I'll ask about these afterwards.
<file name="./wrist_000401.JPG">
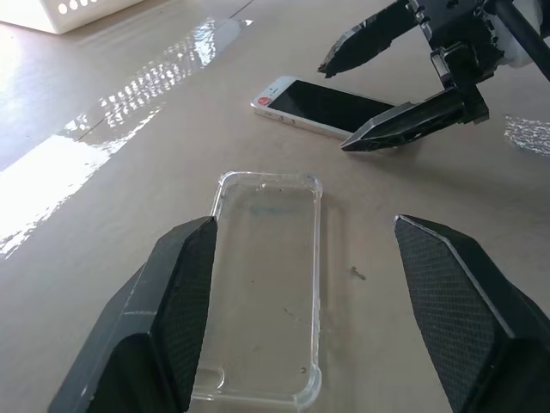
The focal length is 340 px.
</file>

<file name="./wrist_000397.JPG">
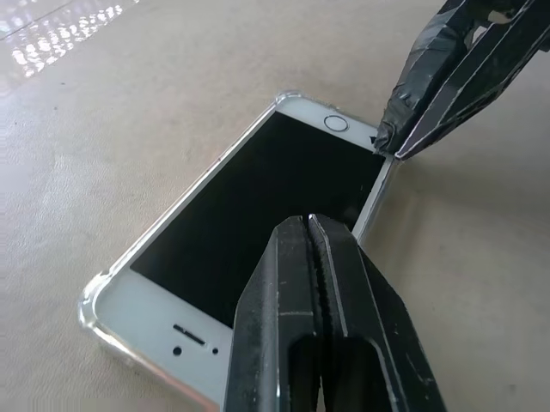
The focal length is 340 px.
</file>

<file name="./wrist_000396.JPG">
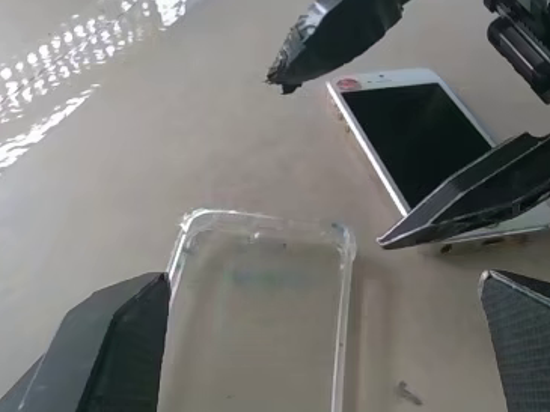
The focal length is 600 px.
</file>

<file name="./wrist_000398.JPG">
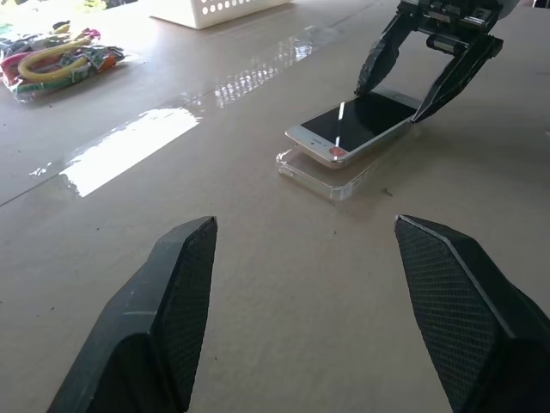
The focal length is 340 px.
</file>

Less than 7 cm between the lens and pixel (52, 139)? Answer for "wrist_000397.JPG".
no
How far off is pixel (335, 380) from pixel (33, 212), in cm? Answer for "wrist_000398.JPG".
20.6
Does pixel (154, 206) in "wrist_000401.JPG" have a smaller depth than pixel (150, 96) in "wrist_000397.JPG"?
no
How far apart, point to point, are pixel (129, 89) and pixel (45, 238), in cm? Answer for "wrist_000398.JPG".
20.7
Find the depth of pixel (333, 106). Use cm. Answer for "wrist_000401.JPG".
25.8
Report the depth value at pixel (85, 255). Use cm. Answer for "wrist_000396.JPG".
20.1
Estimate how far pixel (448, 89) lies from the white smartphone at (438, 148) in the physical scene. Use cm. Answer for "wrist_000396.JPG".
5.0
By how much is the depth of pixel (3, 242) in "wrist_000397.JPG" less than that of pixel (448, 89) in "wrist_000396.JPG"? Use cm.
17.7
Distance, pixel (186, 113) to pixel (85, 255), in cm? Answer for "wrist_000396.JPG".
9.0
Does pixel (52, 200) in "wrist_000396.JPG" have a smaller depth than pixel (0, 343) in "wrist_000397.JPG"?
no
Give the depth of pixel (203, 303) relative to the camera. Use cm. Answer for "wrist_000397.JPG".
9.5
